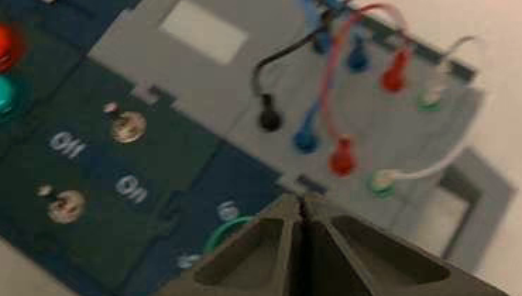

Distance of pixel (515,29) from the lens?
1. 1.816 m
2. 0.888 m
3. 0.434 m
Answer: 3
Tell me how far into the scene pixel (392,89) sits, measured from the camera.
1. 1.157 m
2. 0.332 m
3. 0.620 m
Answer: 2
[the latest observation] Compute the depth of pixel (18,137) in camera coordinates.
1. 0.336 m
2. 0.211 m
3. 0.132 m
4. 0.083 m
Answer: 1
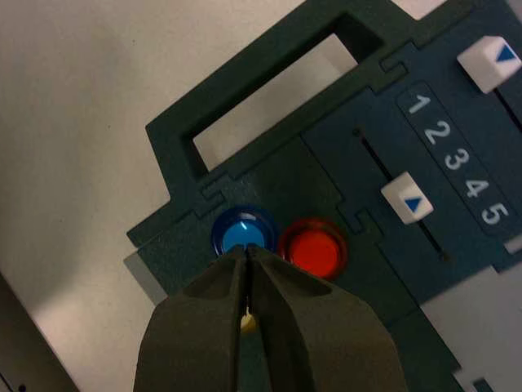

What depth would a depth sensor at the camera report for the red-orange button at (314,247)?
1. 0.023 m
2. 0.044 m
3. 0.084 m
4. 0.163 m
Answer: 4
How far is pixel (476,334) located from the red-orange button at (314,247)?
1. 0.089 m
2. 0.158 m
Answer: 1
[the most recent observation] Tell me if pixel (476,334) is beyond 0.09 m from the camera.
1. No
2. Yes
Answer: 2
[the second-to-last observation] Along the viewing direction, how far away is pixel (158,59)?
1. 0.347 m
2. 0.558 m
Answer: 1
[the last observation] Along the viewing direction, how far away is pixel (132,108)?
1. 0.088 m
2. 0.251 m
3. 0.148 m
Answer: 2
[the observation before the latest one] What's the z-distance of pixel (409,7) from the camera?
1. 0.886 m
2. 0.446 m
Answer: 2
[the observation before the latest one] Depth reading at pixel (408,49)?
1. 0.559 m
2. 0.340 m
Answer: 2
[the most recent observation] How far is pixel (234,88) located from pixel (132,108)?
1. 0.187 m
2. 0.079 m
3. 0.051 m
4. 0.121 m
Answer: 4
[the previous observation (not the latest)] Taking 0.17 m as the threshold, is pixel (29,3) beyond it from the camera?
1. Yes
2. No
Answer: 1
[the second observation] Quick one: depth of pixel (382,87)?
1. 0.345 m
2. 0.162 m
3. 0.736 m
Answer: 2
